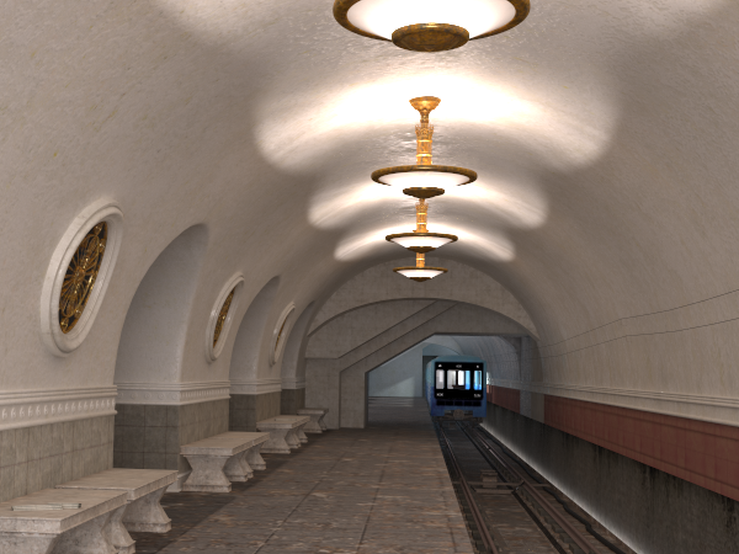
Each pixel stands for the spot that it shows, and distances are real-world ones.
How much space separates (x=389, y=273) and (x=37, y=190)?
18.4 meters

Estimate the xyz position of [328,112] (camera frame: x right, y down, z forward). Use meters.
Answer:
(-0.39, -1.55, 10.35)

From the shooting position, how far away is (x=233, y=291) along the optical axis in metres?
14.2

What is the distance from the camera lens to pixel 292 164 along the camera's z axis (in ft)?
38.3

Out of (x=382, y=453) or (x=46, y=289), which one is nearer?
(x=46, y=289)

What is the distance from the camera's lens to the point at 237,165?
406 inches

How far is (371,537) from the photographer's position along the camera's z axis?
30.3 feet

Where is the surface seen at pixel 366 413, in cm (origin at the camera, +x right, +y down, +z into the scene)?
(-9, 354, 2842)

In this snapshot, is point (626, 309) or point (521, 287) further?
point (521, 287)

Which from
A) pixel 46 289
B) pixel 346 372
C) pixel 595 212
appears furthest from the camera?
pixel 346 372

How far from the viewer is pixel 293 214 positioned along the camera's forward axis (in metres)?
14.2

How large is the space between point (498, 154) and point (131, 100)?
247 inches

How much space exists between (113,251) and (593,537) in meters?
10.6

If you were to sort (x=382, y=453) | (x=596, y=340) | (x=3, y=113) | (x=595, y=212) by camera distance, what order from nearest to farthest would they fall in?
(x=3, y=113), (x=595, y=212), (x=596, y=340), (x=382, y=453)

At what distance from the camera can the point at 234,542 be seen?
874 centimetres

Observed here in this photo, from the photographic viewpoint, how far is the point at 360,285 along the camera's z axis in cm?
2487

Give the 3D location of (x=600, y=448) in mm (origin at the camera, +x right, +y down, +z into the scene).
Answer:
(3777, 2824, 18196)

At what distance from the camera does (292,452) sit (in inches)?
727

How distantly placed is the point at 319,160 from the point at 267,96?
125 inches

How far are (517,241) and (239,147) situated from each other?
29.7 ft

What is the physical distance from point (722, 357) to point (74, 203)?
20.9 ft

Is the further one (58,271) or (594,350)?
(594,350)

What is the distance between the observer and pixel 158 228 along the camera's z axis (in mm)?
9552
